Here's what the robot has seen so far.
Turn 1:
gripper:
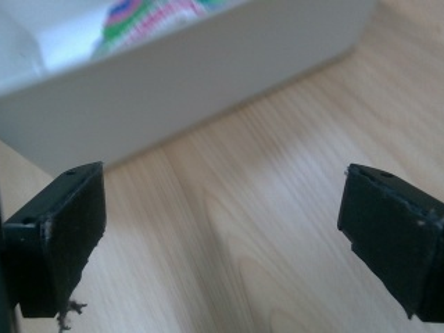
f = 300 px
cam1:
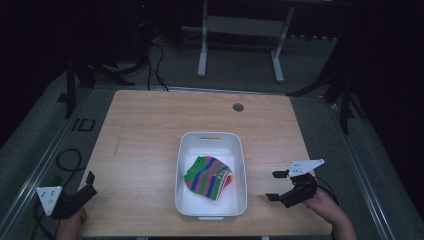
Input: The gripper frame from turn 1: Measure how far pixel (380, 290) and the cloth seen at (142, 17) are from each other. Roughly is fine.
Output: about 10 inches
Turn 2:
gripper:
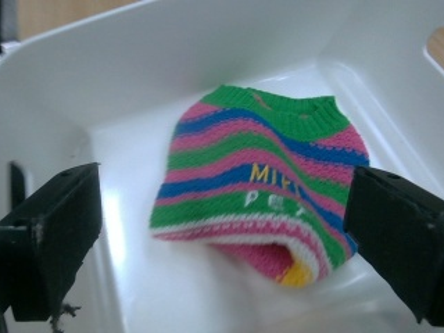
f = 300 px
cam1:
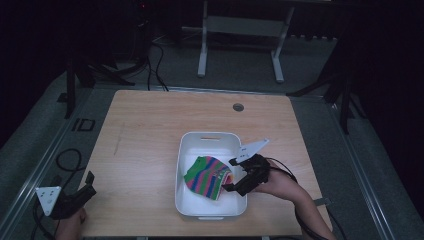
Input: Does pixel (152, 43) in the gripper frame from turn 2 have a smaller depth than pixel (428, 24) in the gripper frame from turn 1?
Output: yes
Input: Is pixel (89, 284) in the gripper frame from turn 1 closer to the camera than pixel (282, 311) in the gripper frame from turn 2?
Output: yes
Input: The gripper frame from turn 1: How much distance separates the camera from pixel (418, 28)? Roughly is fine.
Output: about 10 inches
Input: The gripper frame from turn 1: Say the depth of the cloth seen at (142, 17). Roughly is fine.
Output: about 10 inches
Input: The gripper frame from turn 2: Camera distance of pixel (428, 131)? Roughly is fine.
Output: about 9 inches
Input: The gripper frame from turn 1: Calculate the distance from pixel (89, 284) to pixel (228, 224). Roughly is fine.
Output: about 3 inches
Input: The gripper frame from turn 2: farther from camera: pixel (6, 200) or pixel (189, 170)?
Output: pixel (189, 170)
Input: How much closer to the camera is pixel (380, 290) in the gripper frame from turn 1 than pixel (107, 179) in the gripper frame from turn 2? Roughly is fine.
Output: 3 inches
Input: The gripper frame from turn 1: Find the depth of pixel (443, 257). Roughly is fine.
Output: about 3 inches
